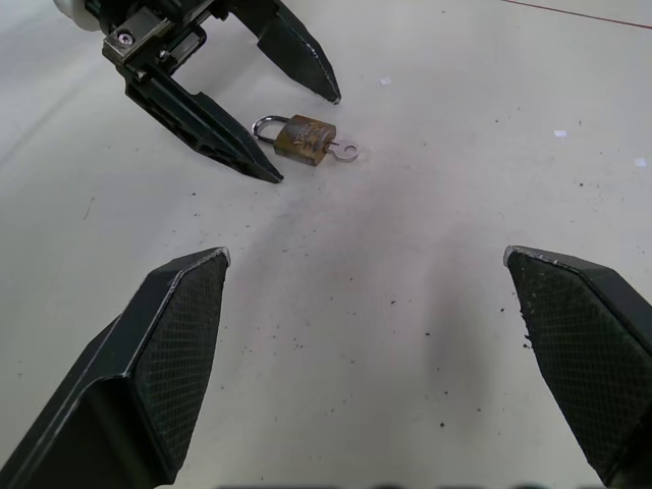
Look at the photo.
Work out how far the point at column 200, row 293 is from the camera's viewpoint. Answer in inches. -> Somewhere near 3.2 inches.
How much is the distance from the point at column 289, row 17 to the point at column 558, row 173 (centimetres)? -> Roughly 13.9 centimetres.
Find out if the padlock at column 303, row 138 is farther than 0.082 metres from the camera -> Yep
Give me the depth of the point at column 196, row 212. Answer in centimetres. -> It's about 17.2 centimetres away.
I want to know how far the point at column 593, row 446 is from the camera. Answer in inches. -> 2.7 inches.
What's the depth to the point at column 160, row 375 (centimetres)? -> About 6.4 centimetres from the camera.
